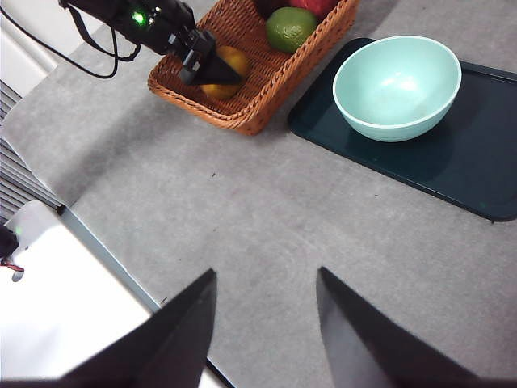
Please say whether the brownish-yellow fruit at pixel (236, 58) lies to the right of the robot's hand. no
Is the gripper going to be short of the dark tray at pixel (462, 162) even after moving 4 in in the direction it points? yes
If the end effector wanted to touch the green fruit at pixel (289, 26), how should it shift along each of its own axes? From the current fingertip position, the green fruit at pixel (289, 26) is reached by moving 1.2 in right, 4.0 in up and 15.6 in forward.
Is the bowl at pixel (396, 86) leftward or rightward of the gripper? Measured against the claw, the bowl at pixel (396, 86) lies right.
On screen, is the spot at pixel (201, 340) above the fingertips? No.
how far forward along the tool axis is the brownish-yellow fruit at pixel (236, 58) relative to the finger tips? Moving straight along its axis, the tool tip reaches the level of the brownish-yellow fruit at pixel (236, 58) after 15.4 in.
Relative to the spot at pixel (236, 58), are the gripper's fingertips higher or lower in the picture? The gripper's fingertips are lower in the picture.
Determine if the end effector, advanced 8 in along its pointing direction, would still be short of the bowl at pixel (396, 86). yes
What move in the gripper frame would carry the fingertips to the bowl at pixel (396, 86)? In the gripper's frame, the offset from the fingertips to the bowl at pixel (396, 86) is 5.8 in right, 1.4 in up and 12.8 in forward.
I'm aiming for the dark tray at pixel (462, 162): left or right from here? To bring the tool in line with the dark tray at pixel (462, 162), nudge it right.
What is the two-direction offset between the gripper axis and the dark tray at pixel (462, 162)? To line the gripper up with the dark tray at pixel (462, 162) in its own frame, it should move 7.6 in right and 1.1 in down.
